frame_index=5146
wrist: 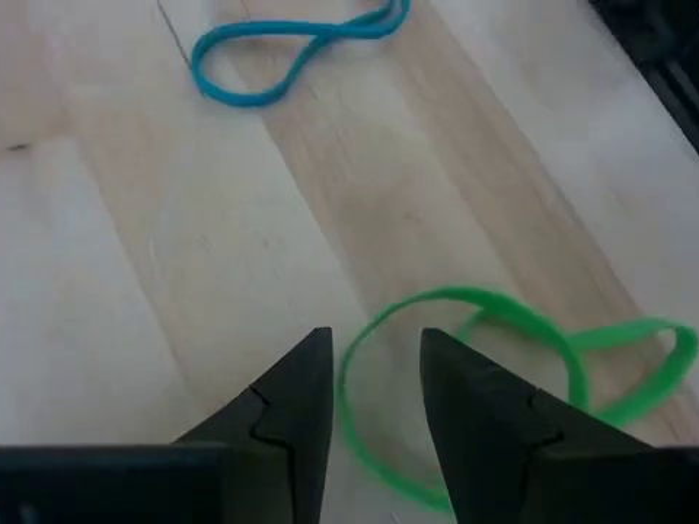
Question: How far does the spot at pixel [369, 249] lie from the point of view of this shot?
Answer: About 0.126 m

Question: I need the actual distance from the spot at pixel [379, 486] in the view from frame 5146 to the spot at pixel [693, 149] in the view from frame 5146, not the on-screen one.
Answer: About 0.161 m

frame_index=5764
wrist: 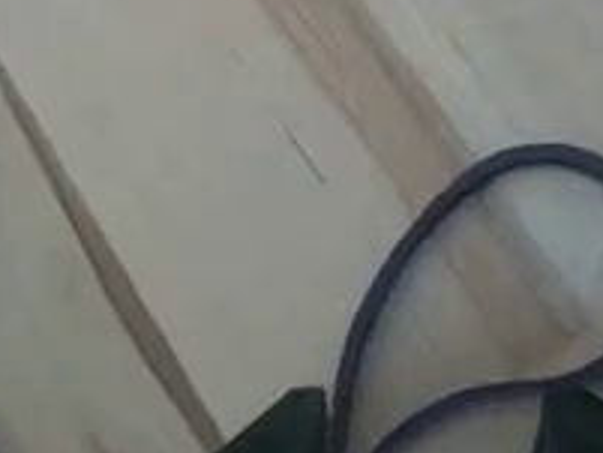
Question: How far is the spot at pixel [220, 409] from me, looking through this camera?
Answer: About 0.111 m

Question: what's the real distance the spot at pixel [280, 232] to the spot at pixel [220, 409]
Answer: About 0.021 m

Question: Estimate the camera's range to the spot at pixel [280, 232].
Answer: About 0.113 m

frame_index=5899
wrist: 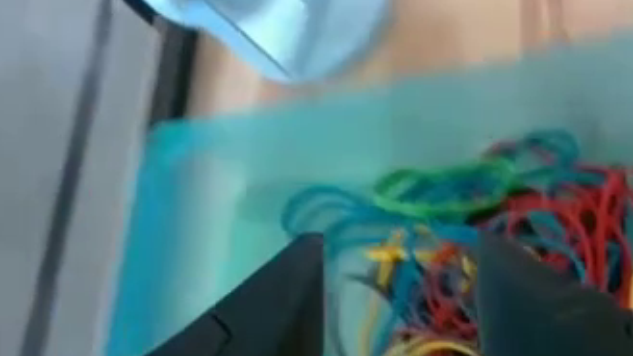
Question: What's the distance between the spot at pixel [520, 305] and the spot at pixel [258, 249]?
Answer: About 0.268 m

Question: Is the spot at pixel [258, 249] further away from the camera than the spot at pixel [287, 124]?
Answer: Yes

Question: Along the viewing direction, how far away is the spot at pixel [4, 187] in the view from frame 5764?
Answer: About 0.122 m

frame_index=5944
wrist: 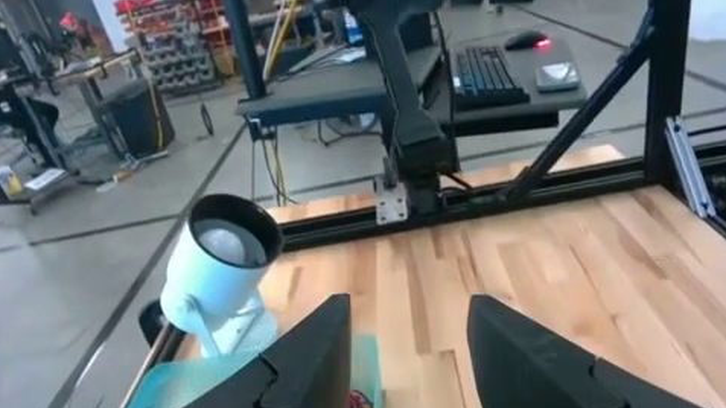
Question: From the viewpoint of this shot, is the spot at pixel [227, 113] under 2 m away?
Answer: No

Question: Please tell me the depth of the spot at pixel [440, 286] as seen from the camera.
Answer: About 0.647 m

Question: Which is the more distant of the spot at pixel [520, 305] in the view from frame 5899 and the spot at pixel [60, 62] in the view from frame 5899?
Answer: The spot at pixel [60, 62] in the view from frame 5899

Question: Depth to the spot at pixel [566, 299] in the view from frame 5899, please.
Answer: About 0.078 m

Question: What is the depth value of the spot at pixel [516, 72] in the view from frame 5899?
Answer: About 0.239 m

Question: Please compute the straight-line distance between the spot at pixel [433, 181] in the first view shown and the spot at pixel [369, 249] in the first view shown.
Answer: About 0.030 m

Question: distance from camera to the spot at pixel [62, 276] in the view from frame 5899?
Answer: About 1.656 m

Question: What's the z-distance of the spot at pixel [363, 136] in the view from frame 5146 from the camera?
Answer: About 0.137 m

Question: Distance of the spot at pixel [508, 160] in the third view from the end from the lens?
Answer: About 0.108 m

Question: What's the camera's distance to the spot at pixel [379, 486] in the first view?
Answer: About 0.108 m

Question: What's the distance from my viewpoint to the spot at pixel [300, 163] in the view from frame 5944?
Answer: About 3.435 m

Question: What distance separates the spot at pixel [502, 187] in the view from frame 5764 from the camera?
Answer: About 0.109 m

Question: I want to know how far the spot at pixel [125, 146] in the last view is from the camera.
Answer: About 4.206 m

